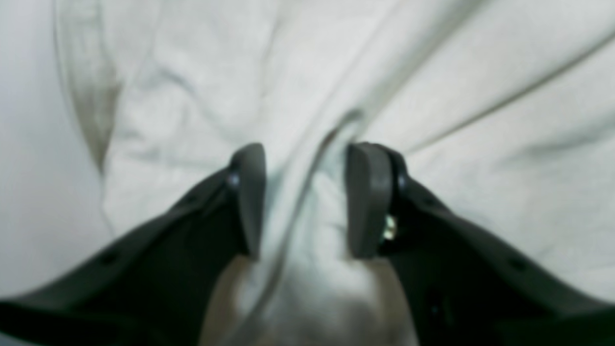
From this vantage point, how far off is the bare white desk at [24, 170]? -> Looks like 12.4 centimeters.
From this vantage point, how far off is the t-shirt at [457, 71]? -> Looks like 11.4 centimeters.
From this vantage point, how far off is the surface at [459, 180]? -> Looks like 11.5 centimeters.
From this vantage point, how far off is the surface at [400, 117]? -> Looks like 11.6 centimeters.
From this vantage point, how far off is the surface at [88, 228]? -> Looks like 12.9 centimeters.
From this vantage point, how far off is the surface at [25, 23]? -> Looks like 11.2 centimeters.
